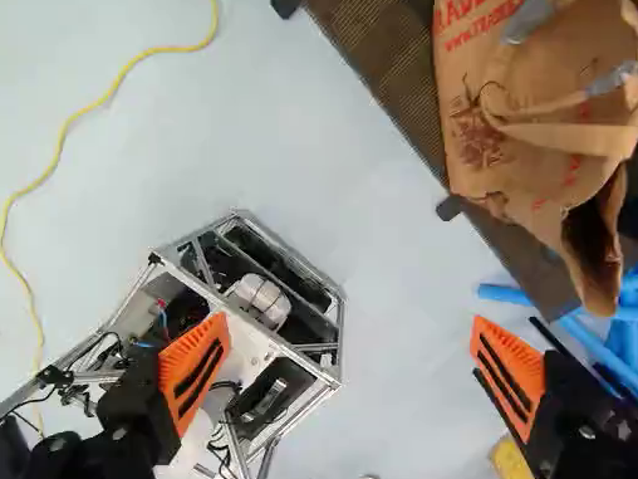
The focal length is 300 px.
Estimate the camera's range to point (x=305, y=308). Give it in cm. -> 96.4 cm or so.
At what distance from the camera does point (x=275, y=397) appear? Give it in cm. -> That's 82.6 cm.
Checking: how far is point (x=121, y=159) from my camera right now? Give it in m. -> Point (x=121, y=159) sits about 1.233 m away.
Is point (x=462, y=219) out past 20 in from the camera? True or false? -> True
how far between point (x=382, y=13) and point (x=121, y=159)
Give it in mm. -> Close to 1147 mm.
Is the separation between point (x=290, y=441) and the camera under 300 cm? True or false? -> True
